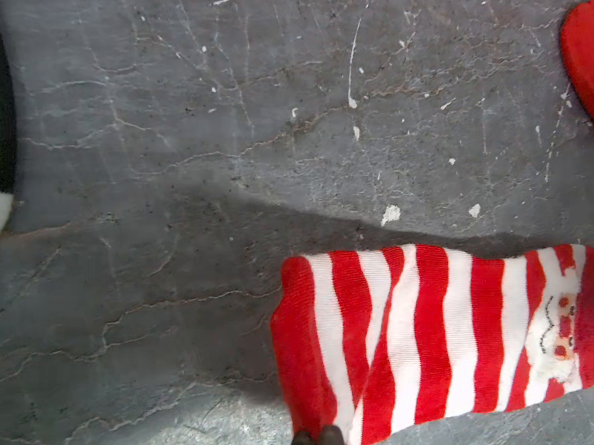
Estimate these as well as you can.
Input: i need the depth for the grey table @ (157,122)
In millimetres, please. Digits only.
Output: 144
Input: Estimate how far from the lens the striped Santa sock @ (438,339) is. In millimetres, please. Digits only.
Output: 166
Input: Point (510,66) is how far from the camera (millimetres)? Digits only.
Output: 205
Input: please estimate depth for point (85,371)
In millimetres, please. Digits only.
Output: 131
